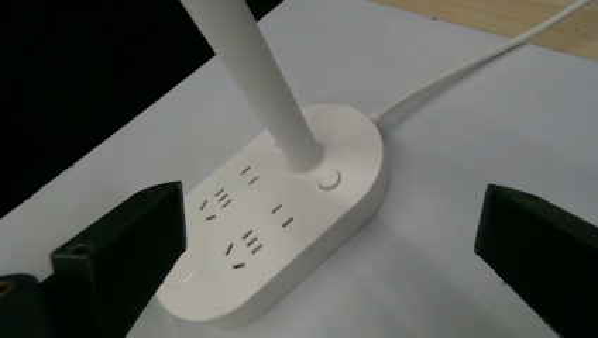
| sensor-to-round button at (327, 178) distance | 192 mm |
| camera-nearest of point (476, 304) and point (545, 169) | point (476, 304) |
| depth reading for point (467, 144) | 206 mm |
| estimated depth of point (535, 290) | 73 mm |
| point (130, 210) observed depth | 73 mm |
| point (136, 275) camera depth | 69 mm |
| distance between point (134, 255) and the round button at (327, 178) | 136 mm |
